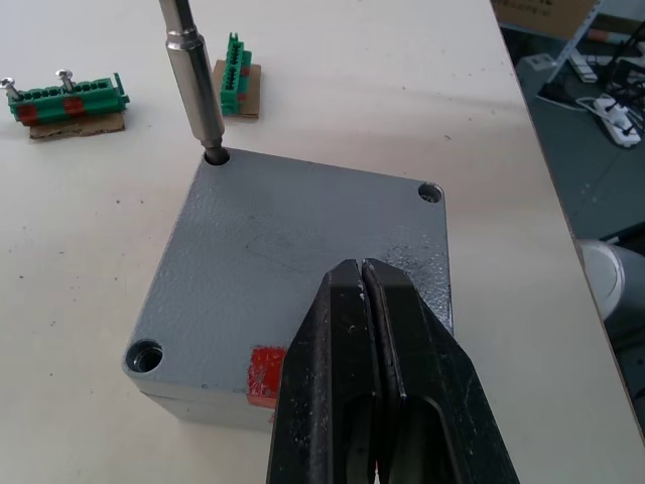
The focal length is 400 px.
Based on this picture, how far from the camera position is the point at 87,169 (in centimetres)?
18.5

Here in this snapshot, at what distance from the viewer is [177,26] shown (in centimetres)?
9.7

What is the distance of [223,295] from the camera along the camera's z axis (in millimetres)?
100

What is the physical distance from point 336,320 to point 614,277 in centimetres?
32.7

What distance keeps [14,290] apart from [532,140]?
27.3 cm

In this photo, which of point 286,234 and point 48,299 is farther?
point 48,299

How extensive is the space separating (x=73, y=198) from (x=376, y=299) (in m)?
0.158

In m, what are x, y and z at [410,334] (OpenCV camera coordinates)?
(0.015, 0.016, 0.068)

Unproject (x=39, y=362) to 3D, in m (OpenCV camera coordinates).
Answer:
(-0.100, 0.043, 0.139)

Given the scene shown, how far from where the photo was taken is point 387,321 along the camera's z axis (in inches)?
2.80

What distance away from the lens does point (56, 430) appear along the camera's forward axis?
0.422 feet

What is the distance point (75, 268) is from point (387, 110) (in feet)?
0.593

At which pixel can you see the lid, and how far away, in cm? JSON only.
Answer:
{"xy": [292, 262], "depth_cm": 10.3}

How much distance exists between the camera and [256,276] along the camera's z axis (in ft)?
0.332

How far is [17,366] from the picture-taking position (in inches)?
5.39

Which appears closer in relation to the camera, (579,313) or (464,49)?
(579,313)

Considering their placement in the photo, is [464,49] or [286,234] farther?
[464,49]

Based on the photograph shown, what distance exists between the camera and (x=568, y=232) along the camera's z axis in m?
0.203
